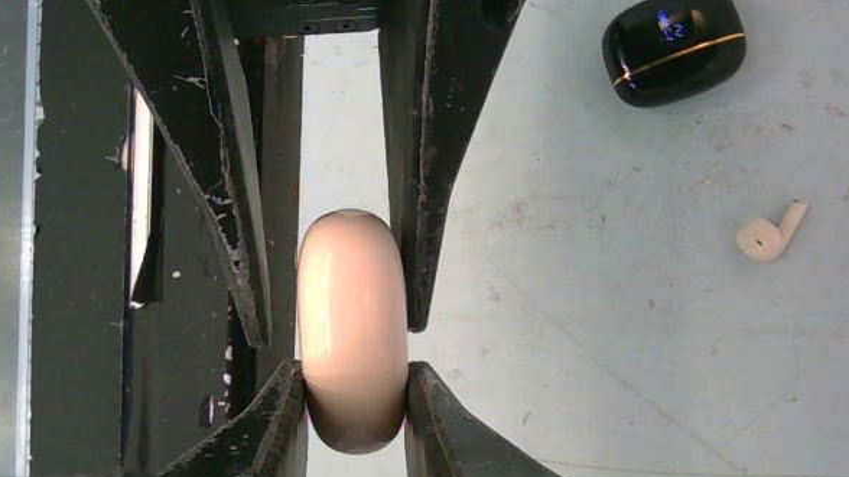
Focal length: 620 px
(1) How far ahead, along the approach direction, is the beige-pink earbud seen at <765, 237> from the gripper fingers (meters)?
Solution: Roughly 0.101m.
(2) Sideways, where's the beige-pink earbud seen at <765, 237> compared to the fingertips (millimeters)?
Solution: 169mm right.
